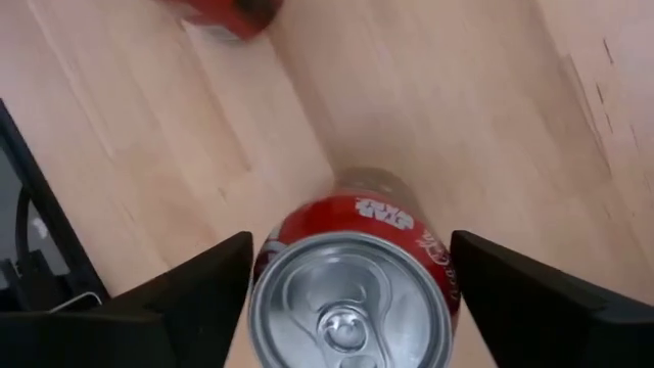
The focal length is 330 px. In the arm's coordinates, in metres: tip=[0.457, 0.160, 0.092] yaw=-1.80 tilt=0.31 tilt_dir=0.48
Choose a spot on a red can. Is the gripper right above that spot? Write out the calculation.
Red can: pixel (352, 276)
Spot straight below the gripper: (355, 242)
Gap right in the image ~ 0.001 m
Gap up in the image ~ -0.001 m
Image right, in the arm's axes = (cos(yaw), sin(yaw)) = (cos(-1.80), sin(-1.80)) = (-0.227, -0.974)
Image up, in the arm's axes = (-sin(yaw), cos(yaw)) = (0.974, -0.227)
Move = gap right * image right + gap up * image up = 0.001 * (-0.227, -0.974) + (-0.001) * (0.974, -0.227) = (-0.001, -0.001) m
Target = tip + move = (0.457, 0.160) + (-0.001, -0.001) = (0.456, 0.159) m
Length of the move = sqrt((-0.001)**2 + (-0.001)**2) = 0.001 m
Lined up (within 0.02 m)? 0.001 < 0.02, so yes
